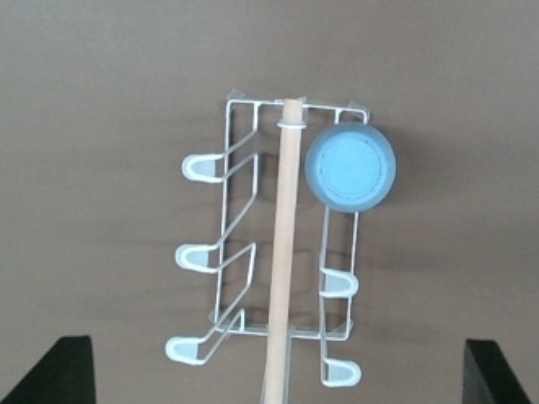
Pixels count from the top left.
> I need the approach-axis distance from the fingertips to the light-blue cup seen at (350,163).
1: 29 centimeters 2: 50 centimeters
1
> What's the tool-frame vertical offset between the gripper's line and the light-blue cup seen at (350,163)? No need to be exact.
up: 2 centimeters
> In which lateral direction, left or right, does the light-blue cup seen at (350,163) sit relative to the gripper?
1: right 2: left
1
